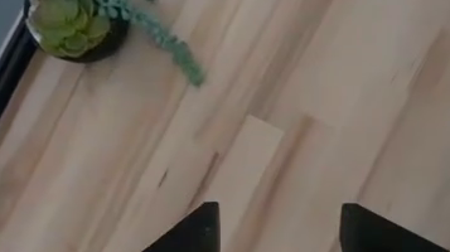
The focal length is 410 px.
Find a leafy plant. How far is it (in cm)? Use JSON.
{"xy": [68, 27], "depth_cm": 37.4}
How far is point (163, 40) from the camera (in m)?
0.429
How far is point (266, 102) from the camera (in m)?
0.424
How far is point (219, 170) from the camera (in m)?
0.424
